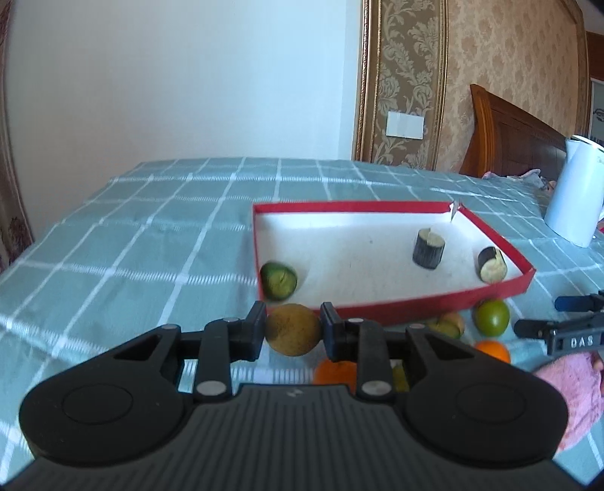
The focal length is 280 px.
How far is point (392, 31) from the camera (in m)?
0.721
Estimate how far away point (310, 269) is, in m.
0.284
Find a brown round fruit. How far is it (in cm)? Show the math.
Pixel: (292, 331)
Edge pixels: (293, 303), (293, 356)
Size in the image = 356 - 303 = 53 px
True size: about 2.7 cm
Depth = focal length * true size / size in the image = 280 * 2.7 / 53 = 14.3 cm
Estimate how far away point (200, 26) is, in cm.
64.0
